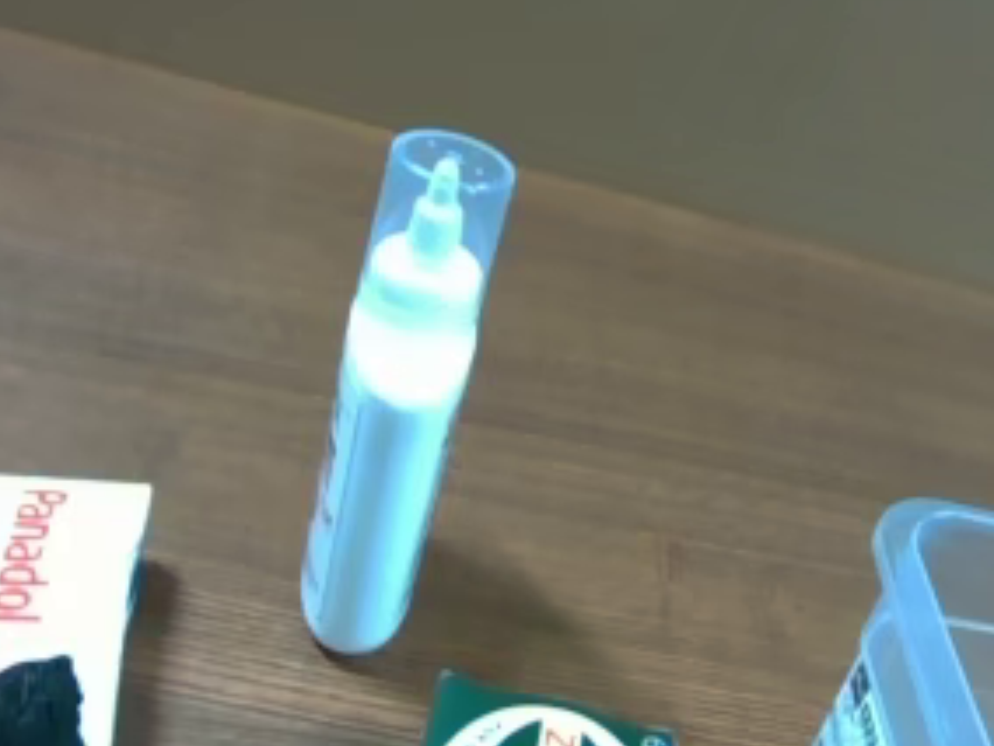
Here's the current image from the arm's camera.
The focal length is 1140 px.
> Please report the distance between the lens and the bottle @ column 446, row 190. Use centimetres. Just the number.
25.6
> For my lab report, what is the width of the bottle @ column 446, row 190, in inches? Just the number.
1.1
